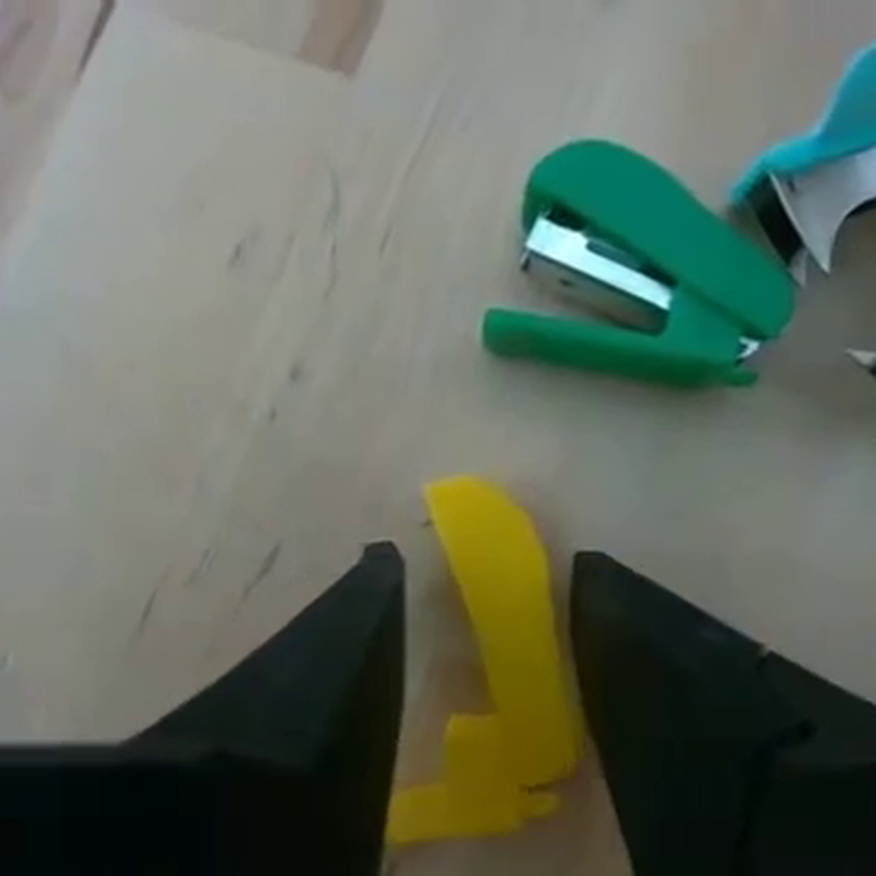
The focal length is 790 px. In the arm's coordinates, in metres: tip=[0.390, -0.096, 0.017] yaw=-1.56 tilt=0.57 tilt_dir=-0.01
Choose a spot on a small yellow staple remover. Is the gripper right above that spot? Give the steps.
Small yellow staple remover: at (490, 638)
Spot straight below the gripper: (491, 583)
Error right in the image: about 0.000 m
Error up in the image: about -0.007 m
Image right, in the arm's axes = (cos(yaw), sin(yaw)) = (cos(-1.56), sin(-1.56)) = (0.011, -1.000)
Image up, in the arm's axes = (-sin(yaw), cos(yaw)) = (1.000, 0.011)
Move = error right * image right + error up * image up = 0.000 * (0.011, -1.000) + (-0.007) * (1.000, 0.011) = (-0.007, 0.000) m
Goal = tip + move = (0.390, -0.096) + (-0.007, 0.000) = (0.383, -0.096) m
Length of the move = sqrt((-0.007)^2 + 0.000^2) = 0.007 m
Lined up (within 0.02 m)? 0.007 < 0.02, so yes
